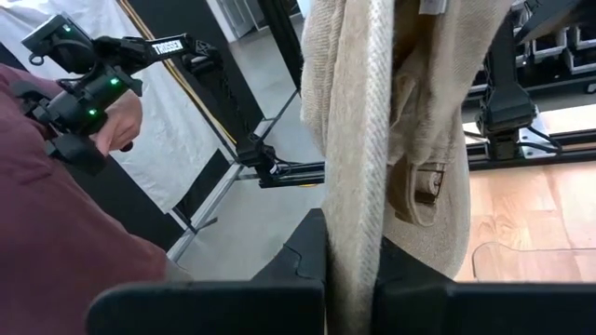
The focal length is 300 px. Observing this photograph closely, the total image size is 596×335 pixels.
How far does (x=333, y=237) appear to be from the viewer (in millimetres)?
82

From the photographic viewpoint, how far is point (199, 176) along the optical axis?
255.0 cm

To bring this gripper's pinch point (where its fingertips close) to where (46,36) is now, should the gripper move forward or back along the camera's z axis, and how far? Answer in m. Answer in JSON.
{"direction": "forward", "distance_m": 0.310}

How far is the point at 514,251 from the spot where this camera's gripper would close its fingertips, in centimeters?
53.0

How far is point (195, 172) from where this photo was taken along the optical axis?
8.180 ft

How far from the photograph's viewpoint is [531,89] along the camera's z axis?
1879 millimetres

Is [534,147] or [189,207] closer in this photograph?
[534,147]

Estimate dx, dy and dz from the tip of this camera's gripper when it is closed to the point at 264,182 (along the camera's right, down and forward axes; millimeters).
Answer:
(-120, 23, 818)

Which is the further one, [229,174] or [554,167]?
[229,174]

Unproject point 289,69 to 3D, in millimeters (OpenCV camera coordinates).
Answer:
(-22, -213, 634)

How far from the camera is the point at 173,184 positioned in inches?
91.19

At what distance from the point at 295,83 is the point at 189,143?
1999 millimetres

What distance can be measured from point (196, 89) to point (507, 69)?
7.708 ft

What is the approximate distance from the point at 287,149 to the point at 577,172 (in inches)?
90.78

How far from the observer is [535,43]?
1.847 metres

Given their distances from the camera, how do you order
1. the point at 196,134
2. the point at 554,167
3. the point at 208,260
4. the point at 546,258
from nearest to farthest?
the point at 546,258, the point at 554,167, the point at 208,260, the point at 196,134

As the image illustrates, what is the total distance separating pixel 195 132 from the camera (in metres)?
2.492

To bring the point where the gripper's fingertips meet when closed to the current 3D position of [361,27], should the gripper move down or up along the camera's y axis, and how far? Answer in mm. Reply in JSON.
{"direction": "up", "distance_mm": 52}

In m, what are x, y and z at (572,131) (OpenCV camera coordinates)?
(0.554, -0.077, 0.600)

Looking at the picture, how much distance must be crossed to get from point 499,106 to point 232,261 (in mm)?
1824

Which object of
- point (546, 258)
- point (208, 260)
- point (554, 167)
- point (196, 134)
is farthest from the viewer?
point (196, 134)

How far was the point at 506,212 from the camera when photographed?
551 mm

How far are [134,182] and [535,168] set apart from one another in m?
2.178

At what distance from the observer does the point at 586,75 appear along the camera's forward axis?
178.1 cm

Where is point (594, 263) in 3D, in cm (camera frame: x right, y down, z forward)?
(43.3, 13.8, 43.4)

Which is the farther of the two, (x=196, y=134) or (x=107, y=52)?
(x=196, y=134)
